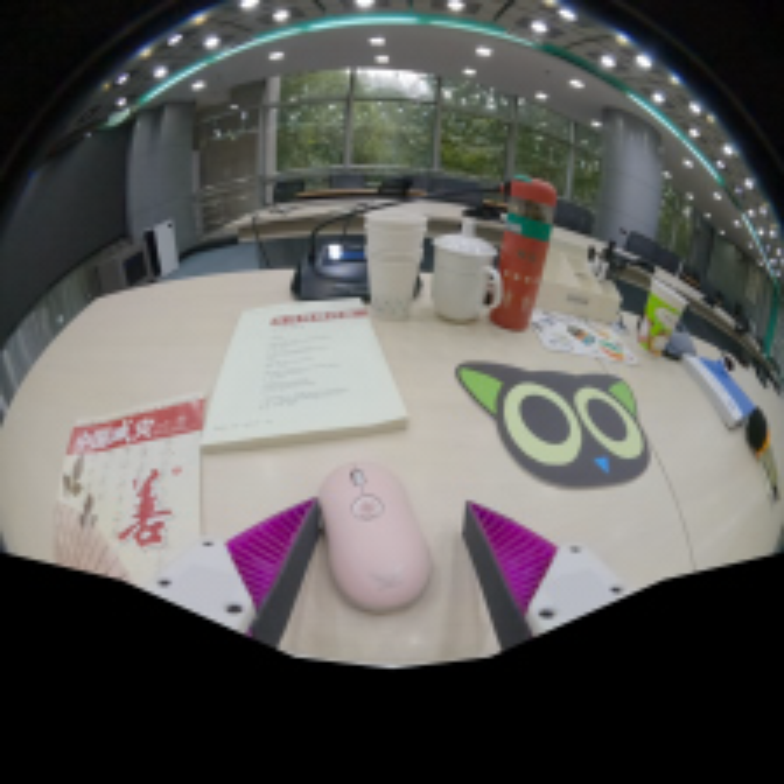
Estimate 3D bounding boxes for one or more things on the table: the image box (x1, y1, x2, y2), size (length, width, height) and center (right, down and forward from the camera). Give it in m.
pink computer mouse: [318, 462, 430, 612]; [0.089, 0.053, 0.041]; [-0.012, 0.087, 0.164] m

